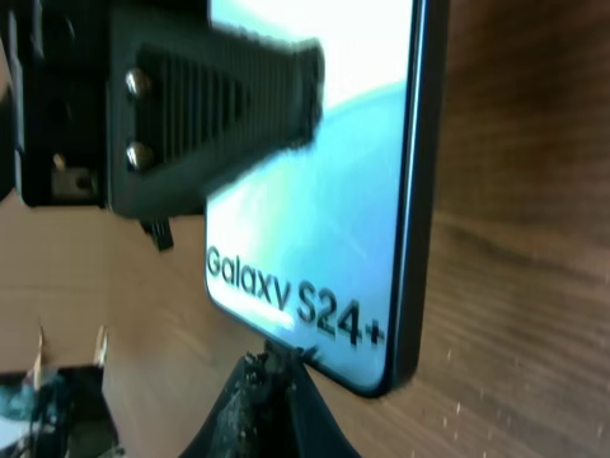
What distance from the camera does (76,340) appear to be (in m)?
0.76

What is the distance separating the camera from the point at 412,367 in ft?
0.25

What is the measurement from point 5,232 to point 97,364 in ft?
1.01

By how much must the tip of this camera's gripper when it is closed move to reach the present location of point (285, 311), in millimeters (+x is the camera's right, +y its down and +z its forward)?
(1, -15, 2)

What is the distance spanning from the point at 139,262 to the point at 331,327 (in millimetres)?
605

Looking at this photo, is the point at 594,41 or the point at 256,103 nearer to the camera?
the point at 256,103

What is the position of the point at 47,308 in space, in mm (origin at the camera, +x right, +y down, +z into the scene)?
(-466, 144, 716)

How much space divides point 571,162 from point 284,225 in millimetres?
125

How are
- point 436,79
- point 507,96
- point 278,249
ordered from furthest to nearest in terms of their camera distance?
point 507,96, point 278,249, point 436,79

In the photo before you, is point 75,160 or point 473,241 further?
point 473,241

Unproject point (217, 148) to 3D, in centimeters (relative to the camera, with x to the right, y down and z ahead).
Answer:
(-2.1, -1.9, 9.6)

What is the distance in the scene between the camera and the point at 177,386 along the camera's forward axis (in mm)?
464

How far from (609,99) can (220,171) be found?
0.466 feet

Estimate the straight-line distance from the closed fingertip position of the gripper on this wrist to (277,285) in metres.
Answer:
0.02

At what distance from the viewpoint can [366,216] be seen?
7.7cm

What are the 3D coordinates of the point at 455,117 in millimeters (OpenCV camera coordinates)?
(71, -53, 200)

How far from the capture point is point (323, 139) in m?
0.08

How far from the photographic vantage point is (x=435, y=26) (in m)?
0.07

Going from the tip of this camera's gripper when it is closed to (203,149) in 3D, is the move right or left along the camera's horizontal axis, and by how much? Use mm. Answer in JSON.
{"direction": "left", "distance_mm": 19}

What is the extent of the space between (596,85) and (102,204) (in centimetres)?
18.4

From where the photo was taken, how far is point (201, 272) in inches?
16.97

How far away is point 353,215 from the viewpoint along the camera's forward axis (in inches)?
3.11

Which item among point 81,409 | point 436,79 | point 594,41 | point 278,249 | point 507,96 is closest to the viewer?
point 436,79

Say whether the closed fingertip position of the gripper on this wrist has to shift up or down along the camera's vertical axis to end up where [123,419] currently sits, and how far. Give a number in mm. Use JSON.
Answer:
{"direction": "down", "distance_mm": 272}

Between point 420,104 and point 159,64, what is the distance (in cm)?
7.8

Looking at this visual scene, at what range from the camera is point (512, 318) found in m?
0.17

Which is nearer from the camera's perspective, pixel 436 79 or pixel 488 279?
pixel 436 79
